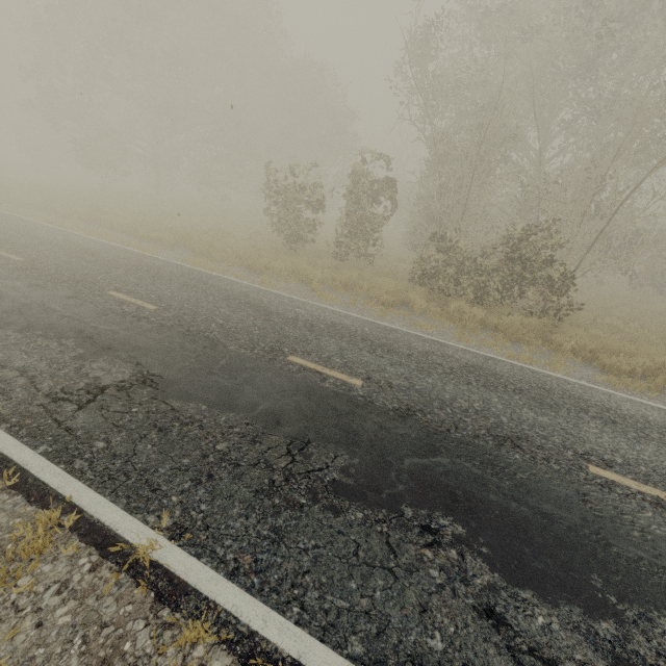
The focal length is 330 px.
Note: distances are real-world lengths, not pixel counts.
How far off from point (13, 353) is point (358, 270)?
472 inches

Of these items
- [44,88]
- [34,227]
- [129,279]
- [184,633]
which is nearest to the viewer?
[184,633]

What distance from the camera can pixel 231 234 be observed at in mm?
18031

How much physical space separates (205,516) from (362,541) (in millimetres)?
1580

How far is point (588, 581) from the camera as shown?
324 centimetres

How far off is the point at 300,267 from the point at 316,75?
26.2 metres

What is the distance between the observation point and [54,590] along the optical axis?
2.72 meters

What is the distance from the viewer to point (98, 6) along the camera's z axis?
73.6 ft

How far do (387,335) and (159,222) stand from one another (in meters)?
13.2

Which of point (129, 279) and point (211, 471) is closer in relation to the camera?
point (211, 471)

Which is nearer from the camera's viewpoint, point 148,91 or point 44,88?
point 44,88

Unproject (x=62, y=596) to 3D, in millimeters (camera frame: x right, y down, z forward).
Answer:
(-2175, 2124, 2682)

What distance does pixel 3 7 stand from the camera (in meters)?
31.4

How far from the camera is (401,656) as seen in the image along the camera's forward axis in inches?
100

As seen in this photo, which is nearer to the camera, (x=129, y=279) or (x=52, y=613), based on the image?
(x=52, y=613)

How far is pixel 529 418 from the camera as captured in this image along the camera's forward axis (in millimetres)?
5688

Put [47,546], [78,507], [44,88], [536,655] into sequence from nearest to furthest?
[536,655] → [47,546] → [78,507] → [44,88]

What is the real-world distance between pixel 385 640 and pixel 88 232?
1726 centimetres

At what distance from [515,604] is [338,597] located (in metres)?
1.59

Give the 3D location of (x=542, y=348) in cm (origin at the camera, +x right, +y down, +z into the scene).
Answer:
(615, 44, 977)

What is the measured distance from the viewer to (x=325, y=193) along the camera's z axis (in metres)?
31.0

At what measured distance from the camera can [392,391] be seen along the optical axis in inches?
228
